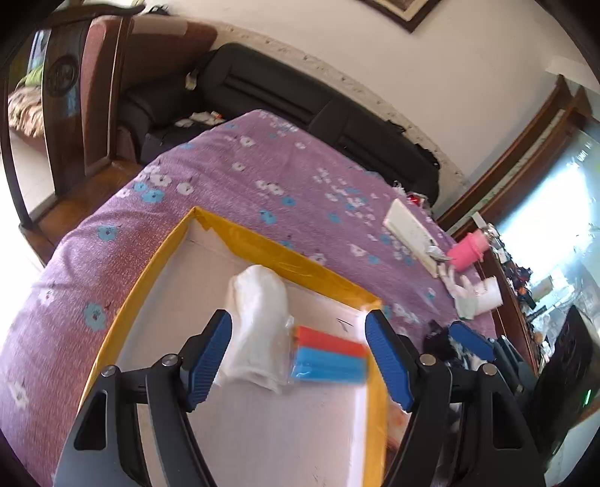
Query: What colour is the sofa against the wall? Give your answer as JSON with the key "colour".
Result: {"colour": "black"}
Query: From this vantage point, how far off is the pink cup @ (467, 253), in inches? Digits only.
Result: 22.0
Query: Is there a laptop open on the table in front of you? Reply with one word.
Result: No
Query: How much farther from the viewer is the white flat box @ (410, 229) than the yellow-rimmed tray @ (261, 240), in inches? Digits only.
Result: 13.2
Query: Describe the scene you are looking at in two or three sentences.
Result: I am looking down at a table covered with a purple floral cloth, where a shallow tray with yellow edges holds a bundled white cloth and a small red and blue item. Other objects, including something pink and something white, sit towards the right side of the table. Behind it are a black sofa, a wooden chair and a pale wall.
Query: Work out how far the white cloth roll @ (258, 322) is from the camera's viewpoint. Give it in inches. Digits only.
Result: 7.5
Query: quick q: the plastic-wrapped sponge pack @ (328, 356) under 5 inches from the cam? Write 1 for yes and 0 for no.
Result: 0
